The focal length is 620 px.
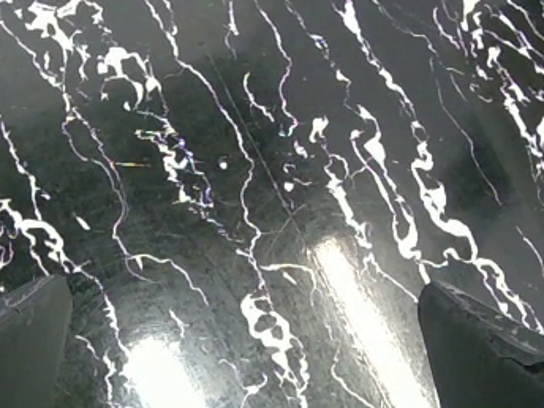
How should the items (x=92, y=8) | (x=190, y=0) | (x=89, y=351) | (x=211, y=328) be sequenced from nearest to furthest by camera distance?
(x=89, y=351), (x=211, y=328), (x=92, y=8), (x=190, y=0)

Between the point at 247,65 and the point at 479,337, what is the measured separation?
362 mm

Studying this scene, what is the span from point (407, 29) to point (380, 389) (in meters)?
0.287

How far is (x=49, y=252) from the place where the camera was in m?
0.368

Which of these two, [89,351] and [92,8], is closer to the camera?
[89,351]

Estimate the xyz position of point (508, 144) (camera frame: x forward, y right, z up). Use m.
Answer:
(0.518, 0.196, 0.049)

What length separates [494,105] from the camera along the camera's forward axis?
0.524 m

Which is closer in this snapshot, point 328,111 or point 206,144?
point 206,144

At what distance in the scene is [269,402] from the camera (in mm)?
392

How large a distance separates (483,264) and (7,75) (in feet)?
1.202

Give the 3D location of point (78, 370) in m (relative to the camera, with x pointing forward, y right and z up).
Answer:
(0.356, -0.114, -0.098)

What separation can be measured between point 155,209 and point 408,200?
0.630 feet

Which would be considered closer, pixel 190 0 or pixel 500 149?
pixel 190 0

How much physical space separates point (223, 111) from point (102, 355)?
183 mm

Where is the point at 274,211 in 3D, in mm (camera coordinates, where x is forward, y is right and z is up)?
(427, 1, -5)

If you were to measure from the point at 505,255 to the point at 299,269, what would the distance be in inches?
6.96

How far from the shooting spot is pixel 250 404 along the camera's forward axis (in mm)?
388

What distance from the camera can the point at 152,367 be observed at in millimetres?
372

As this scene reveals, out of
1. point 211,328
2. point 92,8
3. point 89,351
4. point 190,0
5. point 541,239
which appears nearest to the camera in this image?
point 89,351

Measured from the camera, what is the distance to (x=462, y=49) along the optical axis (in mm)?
527

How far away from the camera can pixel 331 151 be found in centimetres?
45.6

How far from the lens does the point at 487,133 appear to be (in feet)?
1.683

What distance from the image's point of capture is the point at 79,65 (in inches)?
15.93
